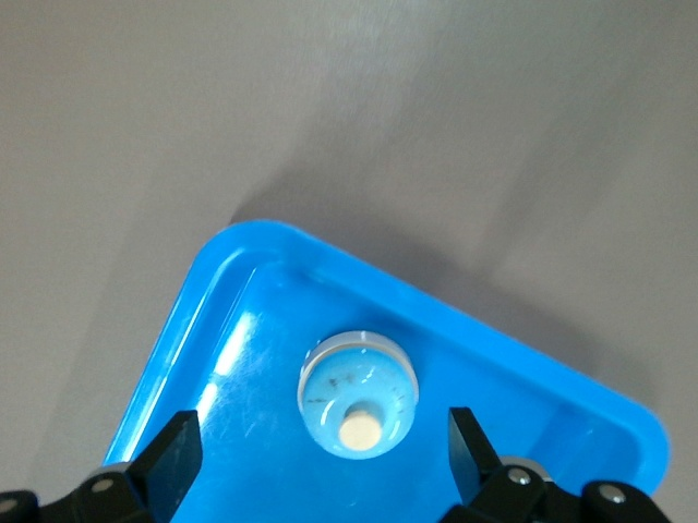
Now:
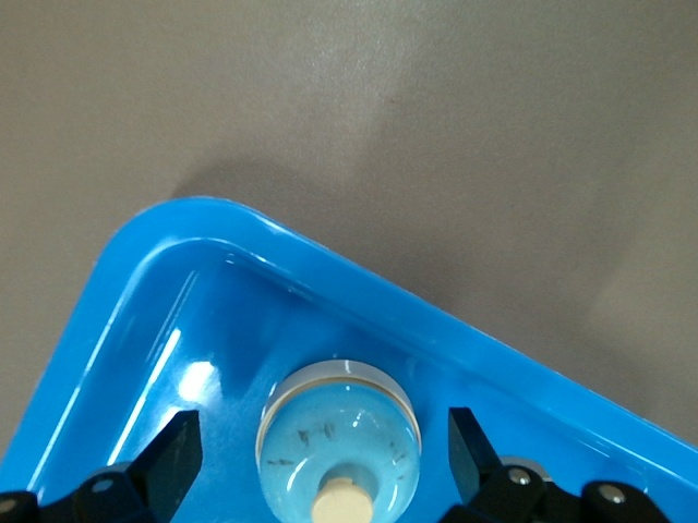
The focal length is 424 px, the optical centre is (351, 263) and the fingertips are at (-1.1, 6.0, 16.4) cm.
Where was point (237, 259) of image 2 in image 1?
[283, 258]
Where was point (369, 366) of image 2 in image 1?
[379, 335]
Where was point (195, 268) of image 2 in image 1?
[254, 266]
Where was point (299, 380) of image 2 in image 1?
[329, 345]
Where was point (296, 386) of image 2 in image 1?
[326, 349]
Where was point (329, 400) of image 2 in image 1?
[351, 359]
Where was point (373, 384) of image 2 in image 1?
[382, 347]
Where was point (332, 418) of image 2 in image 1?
[352, 371]
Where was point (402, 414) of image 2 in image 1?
[403, 368]
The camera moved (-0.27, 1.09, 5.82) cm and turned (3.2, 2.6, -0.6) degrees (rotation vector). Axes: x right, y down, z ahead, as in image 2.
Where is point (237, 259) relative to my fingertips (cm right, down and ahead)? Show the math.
Match in image 1: (283, 258)
Lens distortion: small
Without the rotation = (283, 258) rotated by (-3.2, -2.6, 0.6) degrees = (263, 281)
Shift in x = 263 − 237 = 26 px
Pixels from centre = 263 − 351 = -88 px
Depth = (focal length × move right − pixels from centre × move ahead) / shift = (424 × (-0.27) − (-88) × 5.82) / 26 = (-114.48 − (-512.16)) / 26 = 397.68 / 26 = 15.3 cm
Right of the camera = (x − centre x) × depth / focal length = (237 − 351) × 15.3 / 424 = -4.1 cm
Down from the camera = (y − centre y) × depth / focal length = (259 − 263) × 15.3 / 424 = -0.1 cm
From the fingertips = (right, down, depth) − fingertips = (-4.1, -0.1, 15.3) − (-1.1, 6.0, 16.4) = (-3.0, -6.1, -1.1) cm
Between the fingers? no
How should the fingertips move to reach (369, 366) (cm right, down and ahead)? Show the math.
Match in image 1: (379, 335)
Lens distortion: small
Without the rotation = (379, 335) rotated by (-3.2, -2.6, 0.6) degrees = (359, 360)
Shift in x = 359 − 369 = -10 px
Pixels from centre = 359 − 351 = 8 px
Depth = (focal length × move right − pixels from centre × move ahead) / shift = (424 × (-0.27) − 8 × 5.82) / (-10) = (-114.48 − 46.56) / (-10) = -161.04 / (-10) = 16.1 cm
Right of the camera = (x − centre x) × depth / focal length = (369 − 351) × 16.1 / 424 = 0.7 cm
Down from the camera = (y − centre y) × depth / focal length = (366 − 263) × 16.1 / 424 = 3.9 cm
From the fingertips = (right, down, depth) − fingertips = (0.7, 3.9, 16.1) − (-1.1, 6.0, 16.4) = (1.8, -2.1, -0.3) cm
Between the fingers? no
